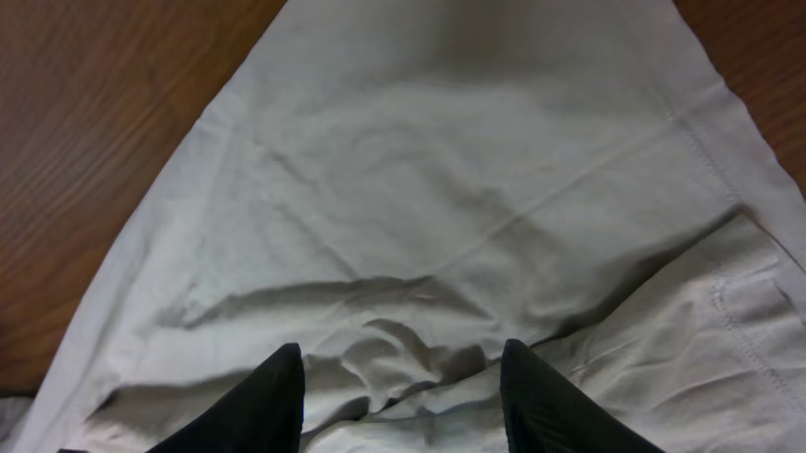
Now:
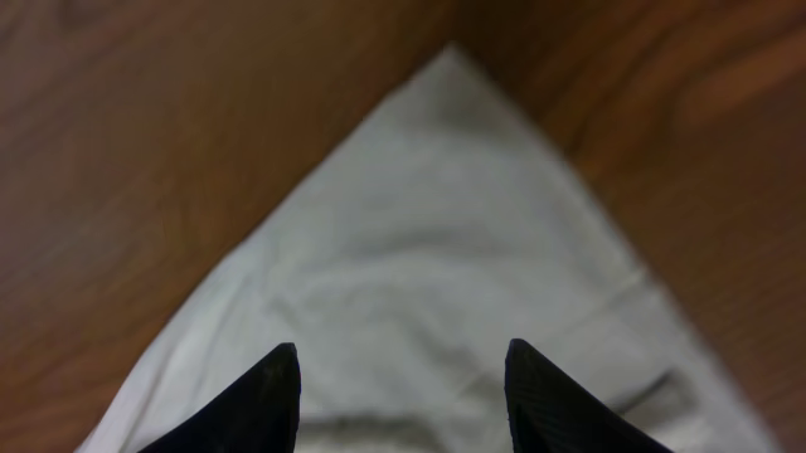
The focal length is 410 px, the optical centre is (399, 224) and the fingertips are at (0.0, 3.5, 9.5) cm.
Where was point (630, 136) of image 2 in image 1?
out of view
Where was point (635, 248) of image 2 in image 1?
[708, 57]
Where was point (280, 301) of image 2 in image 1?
[274, 151]
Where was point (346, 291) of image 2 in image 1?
[348, 132]
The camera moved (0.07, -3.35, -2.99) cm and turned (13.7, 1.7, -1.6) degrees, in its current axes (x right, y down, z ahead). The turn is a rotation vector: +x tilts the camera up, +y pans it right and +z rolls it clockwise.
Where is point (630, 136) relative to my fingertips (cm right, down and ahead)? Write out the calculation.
Match in image 1: out of view, so can't triangulate
Depth by eye ≈ 18.4 cm
Right of the camera = (x − centre x) × depth ÷ focal length = (630 − 399) × 18.4 ÷ 410 = 10.4 cm
Down from the camera = (y − centre y) × depth ÷ focal length = (136 − 224) × 18.4 ÷ 410 = -3.9 cm
From the fingertips = (right, down, depth) − fingertips = (10.4, -3.9, 18.4) − (0.0, 3.5, 9.5) = (10.4, -7.4, 8.9) cm
Would the fingertips close on that exact spot? no
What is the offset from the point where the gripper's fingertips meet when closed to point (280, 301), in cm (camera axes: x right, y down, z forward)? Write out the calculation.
Match in image 1: (274, 151)
Lens distortion: small
Corrected for the turn = (274, 151) rotated by (-13.7, -1.7, 1.6) degrees = (263, 246)
Shift in y = 246 − 301 = -55 px
Pixels from centre = 246 − 224 = 22 px
Depth = (focal length × move down − pixels from centre × move ahead) ÷ shift = (410 × (-3.35) − 22 × (-2.99)) ÷ (-55) = (-1373.5 − (-65.78)) ÷ (-55) = -1307.72 ÷ (-55) = 23.8 cm
Right of the camera = (x − centre x) × depth ÷ focal length = (280 − 399) × 23.8 ÷ 410 = -6.9 cm
Down from the camera = (y − centre y) × depth ÷ focal length = (301 − 224) × 23.8 ÷ 410 = 4.5 cm
From the fingertips = (right, down, depth) − fingertips = (-6.9, 4.5, 23.8) − (0.0, 3.5, 9.5) = (-6.9, 1.0, 14.3) cm
Would the fingertips close on that exact spot? no
